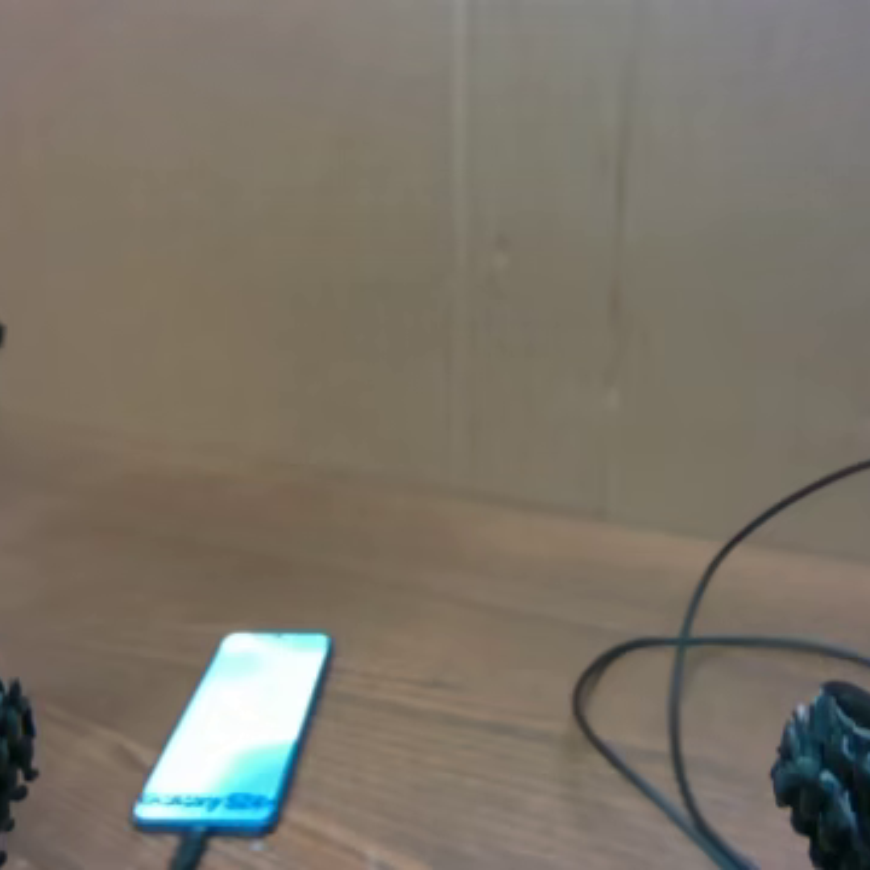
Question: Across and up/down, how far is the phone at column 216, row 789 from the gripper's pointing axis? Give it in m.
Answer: 0.111 meters left / 0.268 meters down

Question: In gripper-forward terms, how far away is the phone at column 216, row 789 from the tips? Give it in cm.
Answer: About 22.1 centimeters

